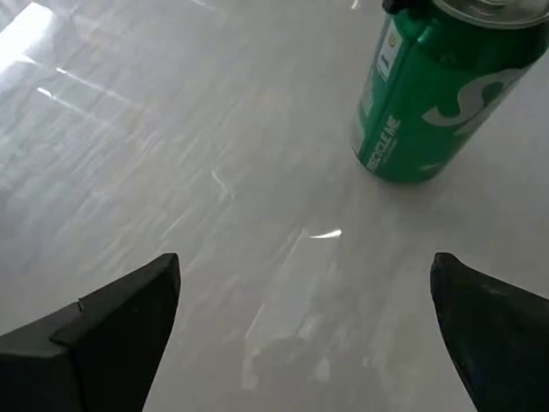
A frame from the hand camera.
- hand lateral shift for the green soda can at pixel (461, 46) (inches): 2.5 to the right
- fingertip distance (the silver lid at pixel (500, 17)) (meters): 0.119
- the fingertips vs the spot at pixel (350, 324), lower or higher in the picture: higher
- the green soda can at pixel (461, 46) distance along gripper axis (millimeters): 59
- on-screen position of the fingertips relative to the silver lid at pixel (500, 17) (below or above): below
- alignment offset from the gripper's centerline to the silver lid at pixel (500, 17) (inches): 2.9 to the right / 3.0 up
